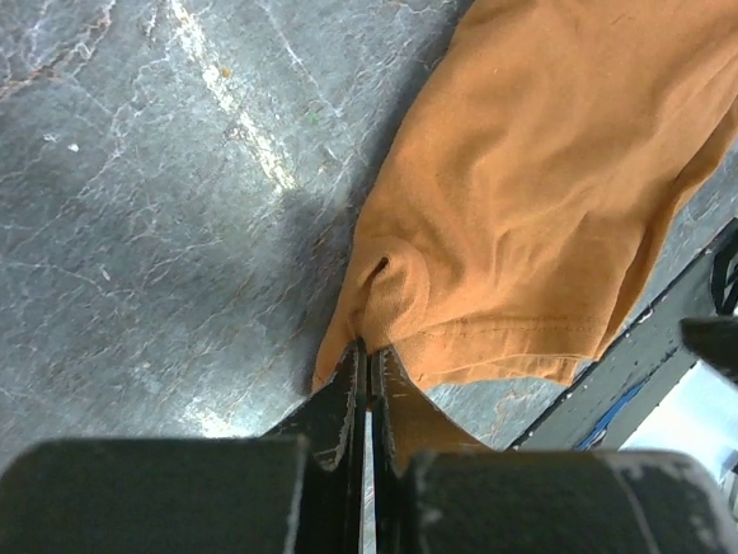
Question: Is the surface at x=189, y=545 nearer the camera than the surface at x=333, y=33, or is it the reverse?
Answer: Between the surface at x=189, y=545 and the surface at x=333, y=33, the one closer to the camera is the surface at x=189, y=545.

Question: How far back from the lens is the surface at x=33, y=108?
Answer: The depth of the surface at x=33, y=108 is 3.8in.

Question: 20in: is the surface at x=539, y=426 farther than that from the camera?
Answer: no

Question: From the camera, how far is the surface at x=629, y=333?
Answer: The surface at x=629, y=333 has a depth from the camera of 11.6in.

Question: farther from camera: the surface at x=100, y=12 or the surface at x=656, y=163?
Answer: Between the surface at x=100, y=12 and the surface at x=656, y=163, the more distant from the lens is the surface at x=656, y=163.

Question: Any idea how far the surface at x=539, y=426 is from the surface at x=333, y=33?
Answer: The distance from the surface at x=539, y=426 to the surface at x=333, y=33 is 9.2in.

